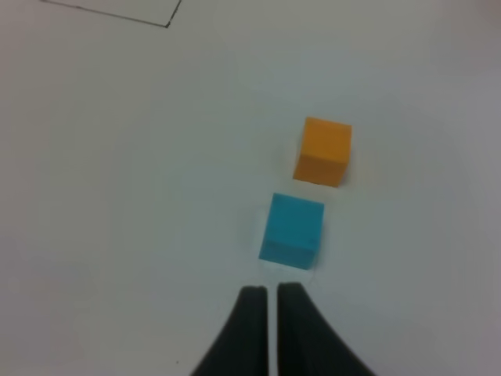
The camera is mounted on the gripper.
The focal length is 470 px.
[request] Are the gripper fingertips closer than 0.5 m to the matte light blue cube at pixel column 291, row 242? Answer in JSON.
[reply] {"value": true}
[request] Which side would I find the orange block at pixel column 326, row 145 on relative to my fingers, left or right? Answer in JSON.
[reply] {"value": "right"}
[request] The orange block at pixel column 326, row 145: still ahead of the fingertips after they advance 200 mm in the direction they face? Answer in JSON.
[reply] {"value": true}
